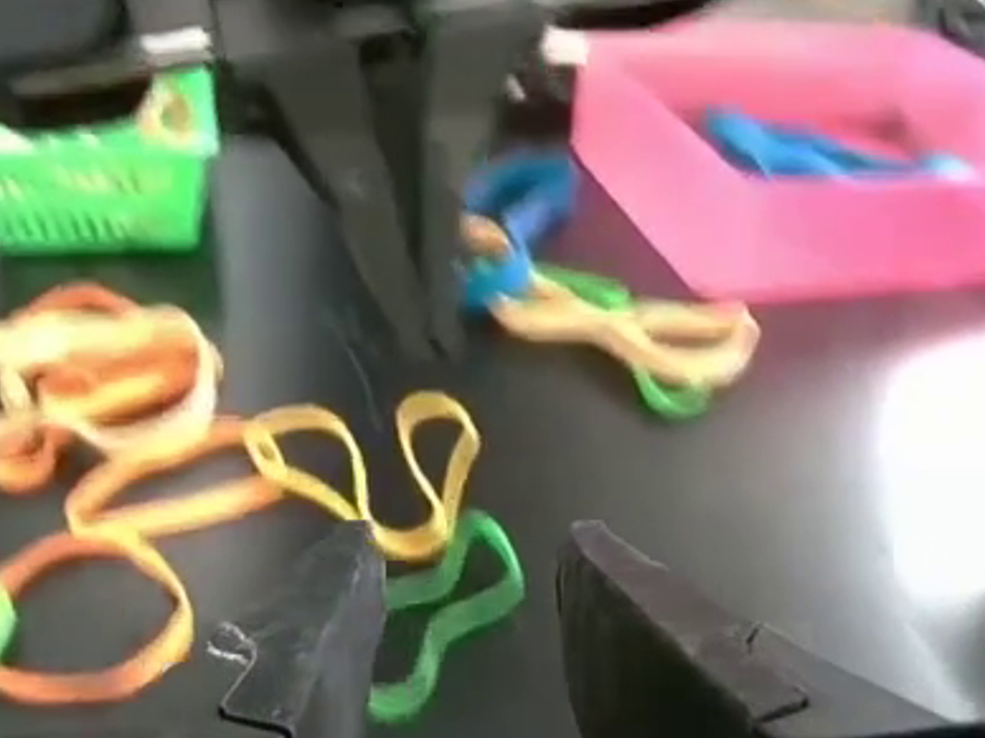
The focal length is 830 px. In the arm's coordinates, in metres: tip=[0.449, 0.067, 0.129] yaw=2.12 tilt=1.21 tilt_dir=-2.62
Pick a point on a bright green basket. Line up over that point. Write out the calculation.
Bright green basket: pixel (87, 188)
Where the gripper would land: below the picture
Offset right in the picture ≈ -0.141 m
Offset up in the picture ≈ 0.264 m
Picture right, in the arm's axes = (cos(yaw), sin(yaw)) = (cos(2.12), sin(2.12)) = (-0.522, 0.853)
Picture up, in the arm's axes = (-sin(yaw), cos(yaw)) = (-0.853, -0.522)
Move = offset right × picture right + offset up × picture up = -0.141 × (-0.522, 0.853) + 0.264 × (-0.853, -0.522) = (-0.152, -0.258) m
Goal = tip + move = (0.449, 0.067) + (-0.152, -0.258) = (0.297, -0.191) m
Length of the move = √((-0.152)² + (-0.258)²) = 0.299 m
Lined up before the move (within 0.02 m)? 0.299 ≥ 0.02, so no
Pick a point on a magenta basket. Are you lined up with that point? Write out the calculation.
Magenta basket: pixel (765, 239)
Where the gripper would land: below the picture
Offset right in the picture ≈ 0.160 m
Offset up in the picture ≈ 0.265 m
Picture right, in the arm's axes = (cos(yaw), sin(yaw)) = (cos(2.12), sin(2.12)) = (-0.522, 0.853)
Picture up, in the arm's axes = (-sin(yaw), cos(yaw)) = (-0.853, -0.522)
Move = offset right × picture right + offset up × picture up = 0.160 × (-0.522, 0.853) + 0.265 × (-0.853, -0.522) = (-0.310, -0.002) m
Goal = tip + move = (0.449, 0.067) + (-0.310, -0.002) = (0.139, 0.065) m
Length of the move = √((-0.310)² + (-0.002)²) = 0.310 m
Lined up (within 0.02 m)? 0.310 ≥ 0.02, so no
